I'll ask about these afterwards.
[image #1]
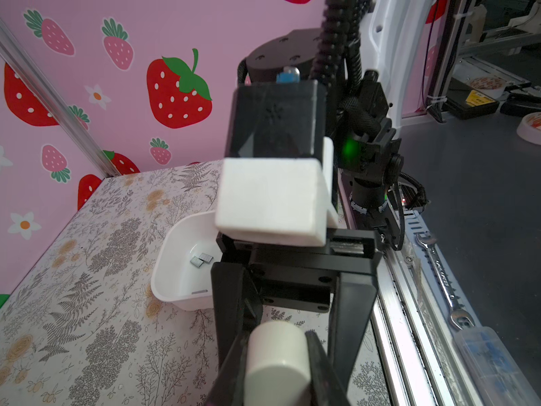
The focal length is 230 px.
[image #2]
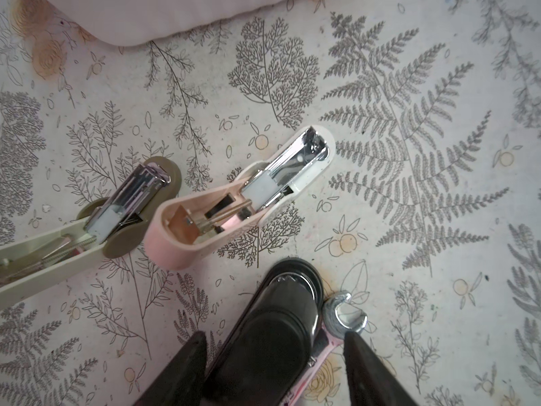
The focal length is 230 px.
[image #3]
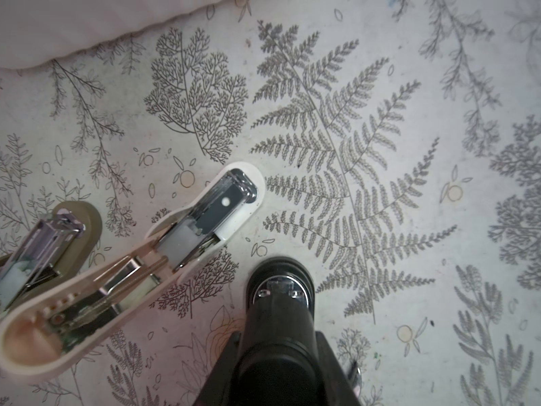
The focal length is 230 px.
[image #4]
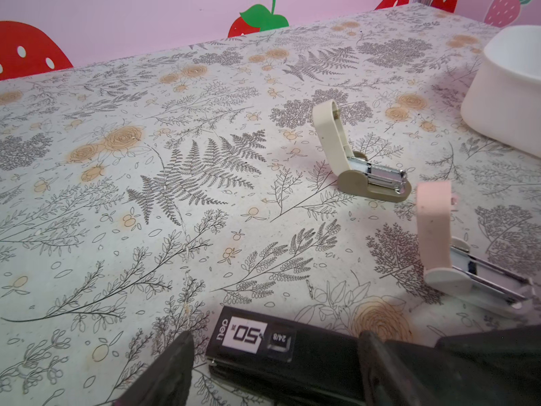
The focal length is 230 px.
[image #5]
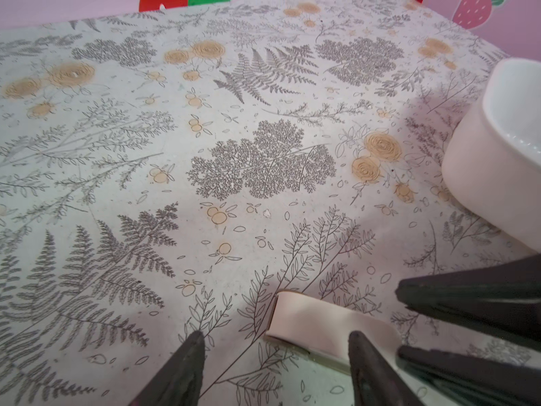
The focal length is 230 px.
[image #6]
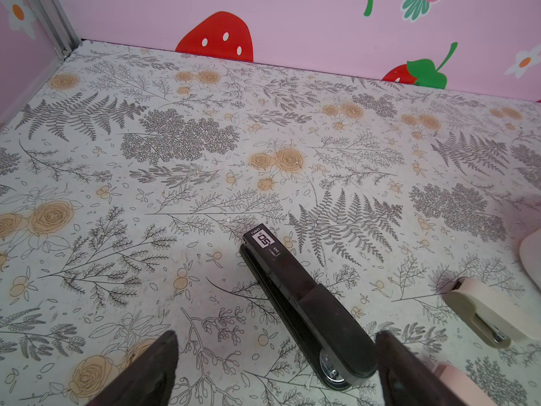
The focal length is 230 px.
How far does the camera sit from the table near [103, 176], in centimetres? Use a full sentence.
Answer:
The camera sees the table near [103, 176] at a depth of 28 cm.
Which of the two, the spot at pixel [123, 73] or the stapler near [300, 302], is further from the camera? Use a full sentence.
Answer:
Out of the spot at pixel [123, 73] and the stapler near [300, 302], the one further from the camera is the spot at pixel [123, 73].
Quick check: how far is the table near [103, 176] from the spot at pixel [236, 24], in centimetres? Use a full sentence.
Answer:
The vector from the table near [103, 176] to the spot at pixel [236, 24] has a length of 36 cm.
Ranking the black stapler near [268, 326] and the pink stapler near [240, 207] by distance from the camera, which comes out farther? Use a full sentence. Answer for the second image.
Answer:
Comparing how far the black stapler near [268, 326] and the pink stapler near [240, 207] are from the camera, the farther is the pink stapler.
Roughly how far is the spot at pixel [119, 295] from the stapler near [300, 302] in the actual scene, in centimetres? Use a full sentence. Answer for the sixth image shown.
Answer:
Measured point to point, the spot at pixel [119, 295] and the stapler near [300, 302] are 17 cm apart.
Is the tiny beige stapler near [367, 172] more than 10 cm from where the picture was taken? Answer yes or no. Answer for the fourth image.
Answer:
Yes.
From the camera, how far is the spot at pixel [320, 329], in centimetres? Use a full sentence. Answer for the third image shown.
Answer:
As far as I can tell, the spot at pixel [320, 329] is 12 cm from the camera.
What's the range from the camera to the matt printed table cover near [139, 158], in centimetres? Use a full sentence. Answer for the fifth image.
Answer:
Seen from the camera, the matt printed table cover near [139, 158] lies at a depth of 20 cm.
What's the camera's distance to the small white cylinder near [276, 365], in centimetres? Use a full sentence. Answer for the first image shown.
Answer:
The z-distance from the camera to the small white cylinder near [276, 365] is 7 cm.
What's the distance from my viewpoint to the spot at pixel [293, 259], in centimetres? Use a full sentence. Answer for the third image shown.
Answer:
The distance from the camera to the spot at pixel [293, 259] comes out to 12 cm.
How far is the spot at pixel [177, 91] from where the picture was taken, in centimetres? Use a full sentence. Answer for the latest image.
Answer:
The estimated depth of the spot at pixel [177, 91] from the camera is 39 cm.
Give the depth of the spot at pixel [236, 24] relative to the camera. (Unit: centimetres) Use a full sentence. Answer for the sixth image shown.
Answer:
Looking through the camera, the spot at pixel [236, 24] is about 45 cm away.
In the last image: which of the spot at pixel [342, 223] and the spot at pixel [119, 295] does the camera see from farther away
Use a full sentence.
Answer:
Seen from the camera, of the spot at pixel [342, 223] and the spot at pixel [119, 295] the further one is the spot at pixel [342, 223].
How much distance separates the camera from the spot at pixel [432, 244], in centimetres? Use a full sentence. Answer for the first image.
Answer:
From the lens, the spot at pixel [432, 244] is about 36 cm away.
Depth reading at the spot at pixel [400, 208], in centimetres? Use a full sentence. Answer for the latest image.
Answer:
Seen from the camera, the spot at pixel [400, 208] lies at a depth of 30 cm.
